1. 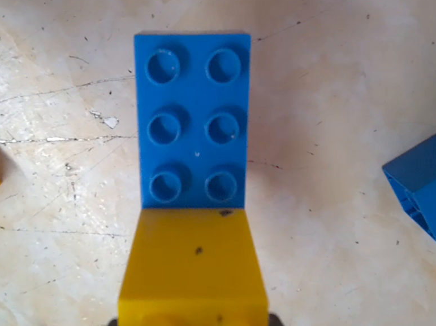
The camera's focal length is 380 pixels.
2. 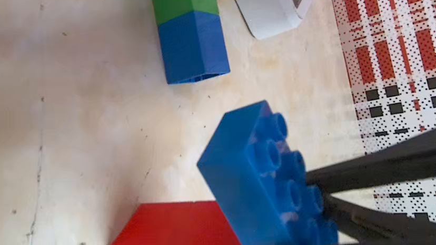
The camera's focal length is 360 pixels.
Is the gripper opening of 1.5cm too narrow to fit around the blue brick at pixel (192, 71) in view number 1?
yep

